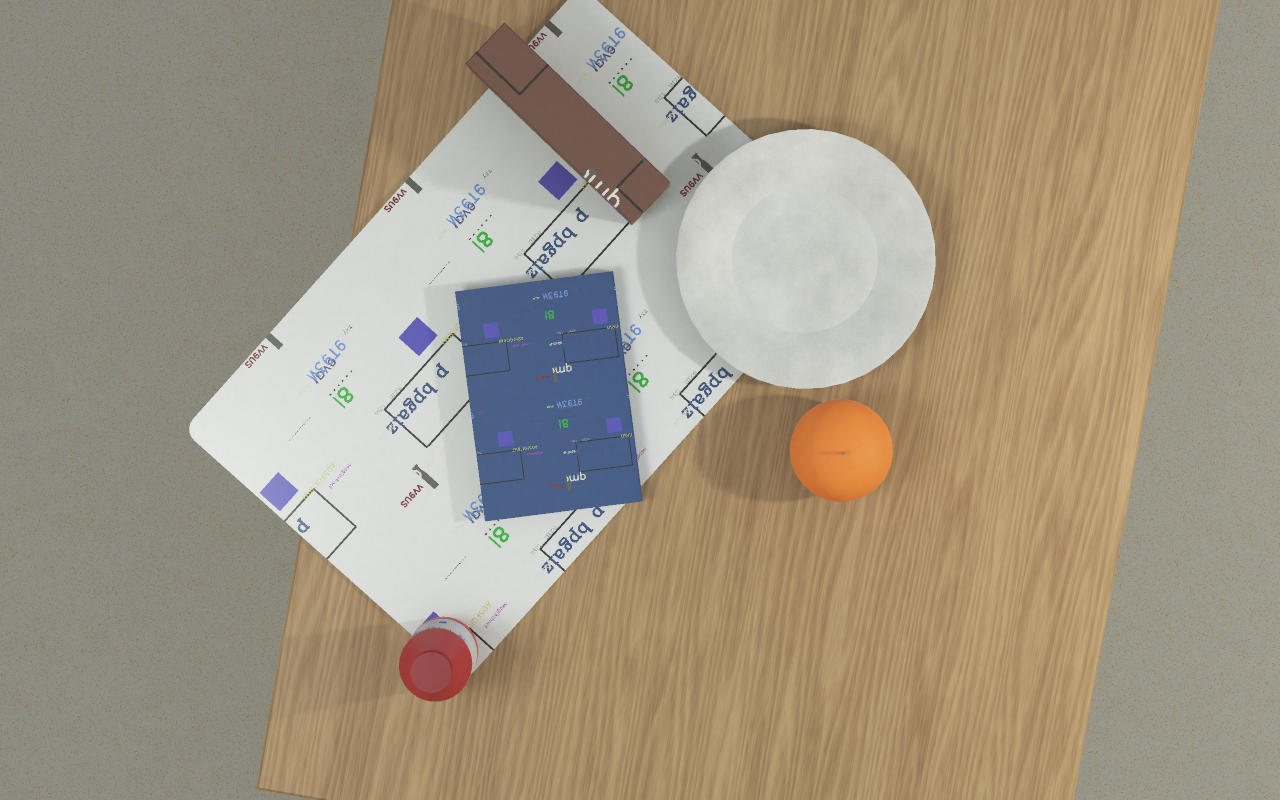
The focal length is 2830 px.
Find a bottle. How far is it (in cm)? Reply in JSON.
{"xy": [438, 659], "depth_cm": 207.1}
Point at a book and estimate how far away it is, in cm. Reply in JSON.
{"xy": [549, 396], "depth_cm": 217.3}
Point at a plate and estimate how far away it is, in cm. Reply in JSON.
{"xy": [805, 258], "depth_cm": 217.9}
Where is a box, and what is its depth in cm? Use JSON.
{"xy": [568, 123], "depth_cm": 208.8}
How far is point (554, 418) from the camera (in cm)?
217.3
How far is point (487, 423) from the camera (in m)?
2.174
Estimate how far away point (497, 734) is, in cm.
220.1
